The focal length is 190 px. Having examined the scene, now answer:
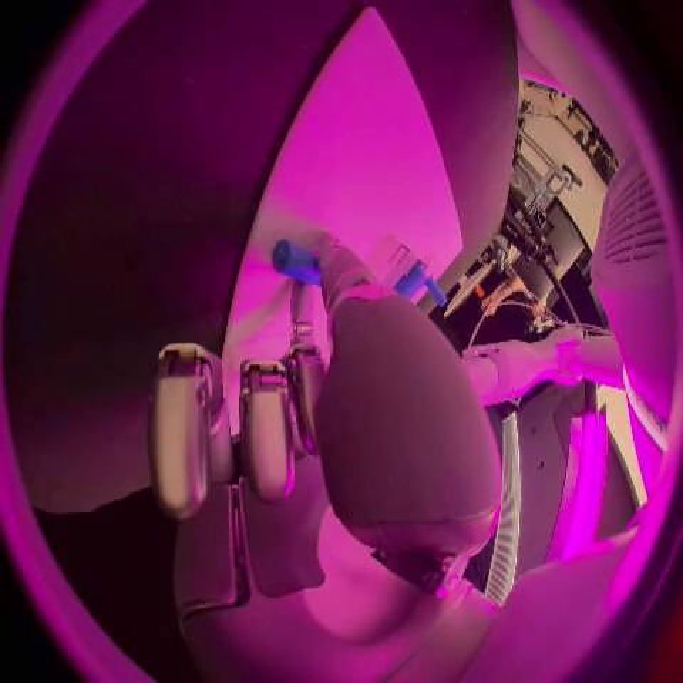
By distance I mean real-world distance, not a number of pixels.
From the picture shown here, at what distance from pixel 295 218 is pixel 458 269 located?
0.543 m

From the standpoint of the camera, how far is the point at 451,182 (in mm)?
138

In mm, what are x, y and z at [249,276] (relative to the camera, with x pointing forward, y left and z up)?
(96, 46, 28)

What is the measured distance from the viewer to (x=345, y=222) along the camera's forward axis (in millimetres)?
110

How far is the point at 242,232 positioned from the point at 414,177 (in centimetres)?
11.7

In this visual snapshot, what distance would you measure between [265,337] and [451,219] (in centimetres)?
23.6

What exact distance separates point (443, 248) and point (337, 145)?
0.240 metres

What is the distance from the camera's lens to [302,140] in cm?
6.1

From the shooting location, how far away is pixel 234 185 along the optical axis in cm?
6.2

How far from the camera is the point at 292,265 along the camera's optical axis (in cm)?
9.5

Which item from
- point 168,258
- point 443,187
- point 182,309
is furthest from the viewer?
point 443,187

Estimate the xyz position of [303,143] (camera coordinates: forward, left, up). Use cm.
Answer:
(6.2, 1.3, 6.4)

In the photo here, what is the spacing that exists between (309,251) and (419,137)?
0.090 m

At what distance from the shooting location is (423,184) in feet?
0.397

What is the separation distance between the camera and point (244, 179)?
0.207 ft

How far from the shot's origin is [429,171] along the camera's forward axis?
0.113m

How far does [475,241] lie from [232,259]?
49.0 cm

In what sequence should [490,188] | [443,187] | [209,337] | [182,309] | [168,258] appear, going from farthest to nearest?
[490,188]
[443,187]
[209,337]
[182,309]
[168,258]

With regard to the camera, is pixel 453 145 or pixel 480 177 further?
pixel 480 177

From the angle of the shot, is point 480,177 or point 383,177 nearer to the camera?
point 383,177

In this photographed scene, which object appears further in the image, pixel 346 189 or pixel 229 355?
pixel 229 355

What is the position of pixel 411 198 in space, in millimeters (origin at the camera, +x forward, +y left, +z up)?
(127, -59, 88)

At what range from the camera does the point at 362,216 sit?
11.4cm
